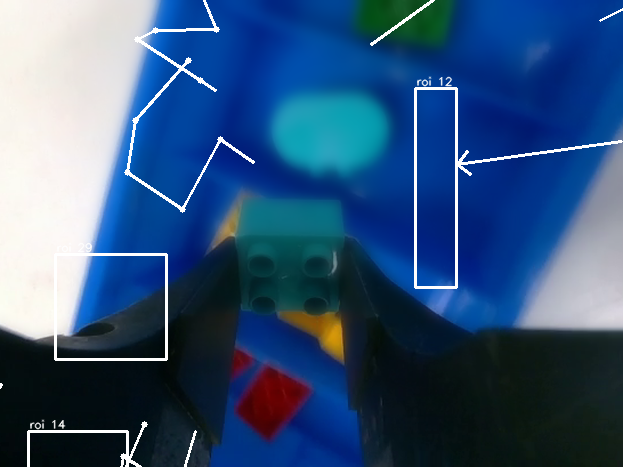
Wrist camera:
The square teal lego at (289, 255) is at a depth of 13 cm.
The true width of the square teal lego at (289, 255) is 3 cm.
